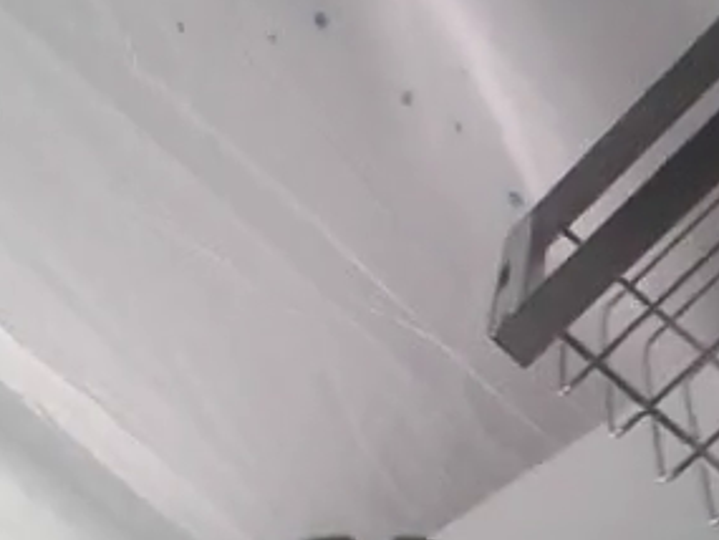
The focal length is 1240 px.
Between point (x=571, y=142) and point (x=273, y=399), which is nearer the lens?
Point (x=571, y=142).

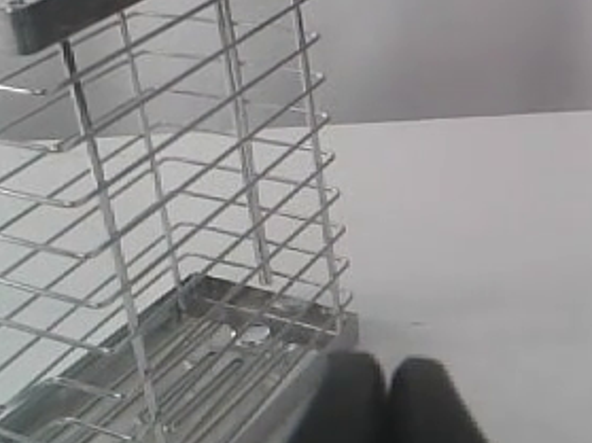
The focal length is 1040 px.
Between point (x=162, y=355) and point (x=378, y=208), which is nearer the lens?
Point (x=162, y=355).

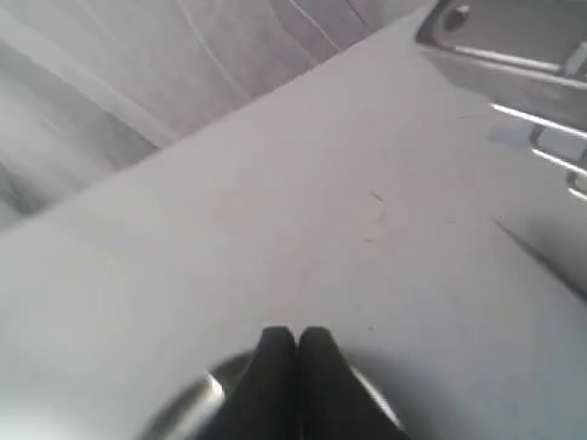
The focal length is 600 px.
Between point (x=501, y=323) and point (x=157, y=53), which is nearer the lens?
Point (x=501, y=323).

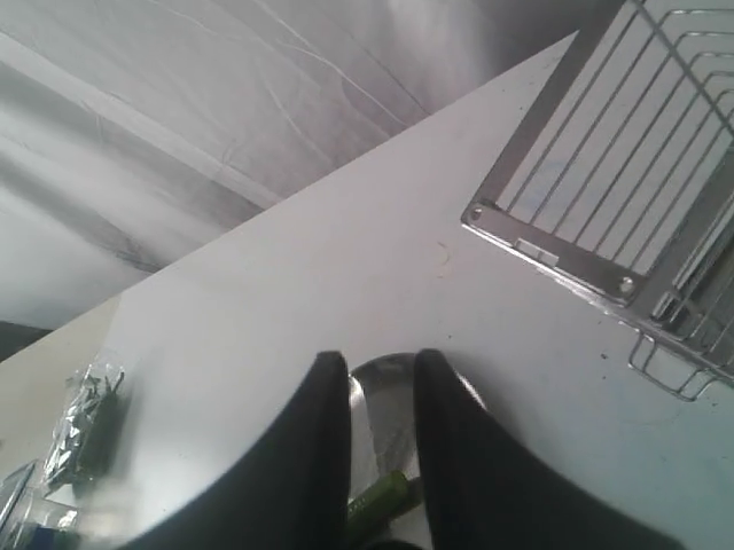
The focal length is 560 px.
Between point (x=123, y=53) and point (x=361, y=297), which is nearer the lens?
Point (x=361, y=297).

